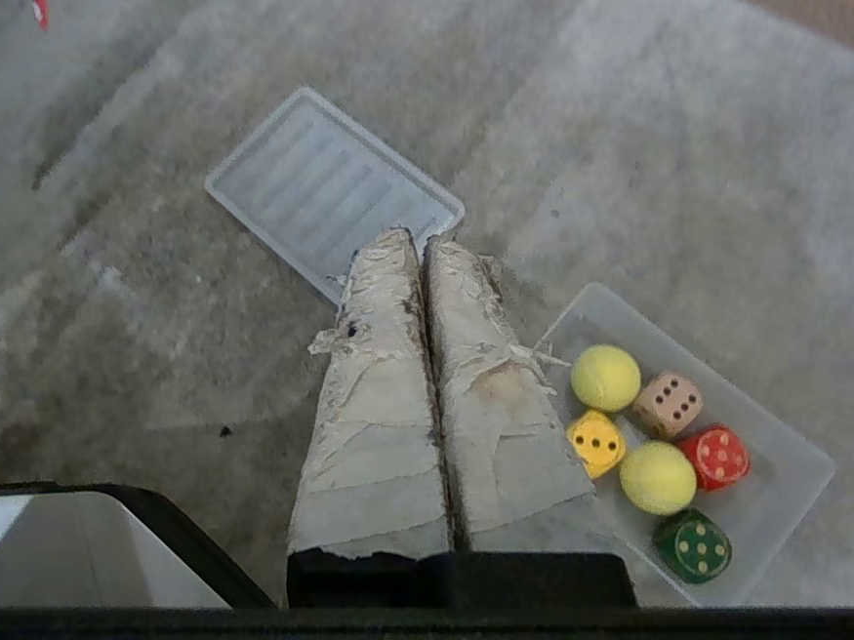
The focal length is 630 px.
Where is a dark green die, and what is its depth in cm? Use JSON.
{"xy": [692, 545], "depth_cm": 54.9}
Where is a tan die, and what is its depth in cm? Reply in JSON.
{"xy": [667, 404], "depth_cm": 58.7}
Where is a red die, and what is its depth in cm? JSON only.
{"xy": [716, 457], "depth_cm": 56.9}
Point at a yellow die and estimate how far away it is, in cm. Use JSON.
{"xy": [596, 444], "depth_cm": 58.4}
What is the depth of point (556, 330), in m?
0.652
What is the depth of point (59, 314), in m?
0.736
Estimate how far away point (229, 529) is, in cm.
64.6
